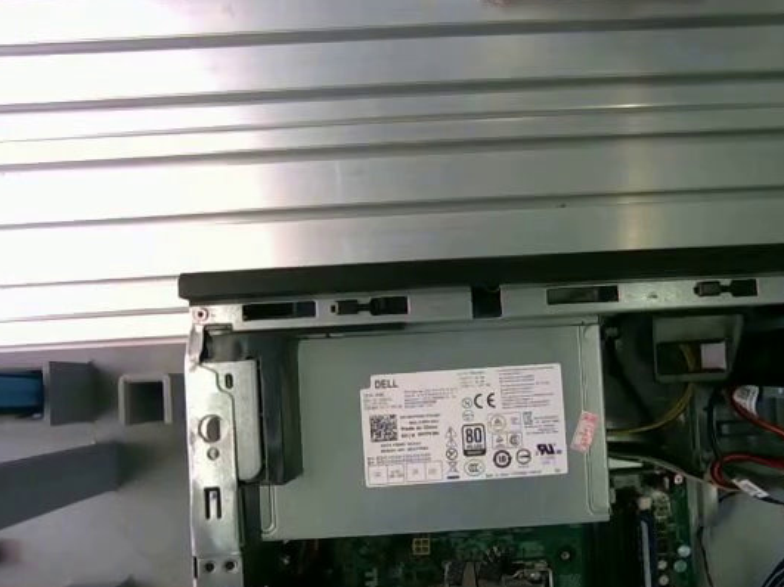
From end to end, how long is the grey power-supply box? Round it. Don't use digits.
eleven centimetres

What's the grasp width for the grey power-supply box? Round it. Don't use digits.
eight centimetres

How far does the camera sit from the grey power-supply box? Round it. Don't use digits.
twenty-two centimetres

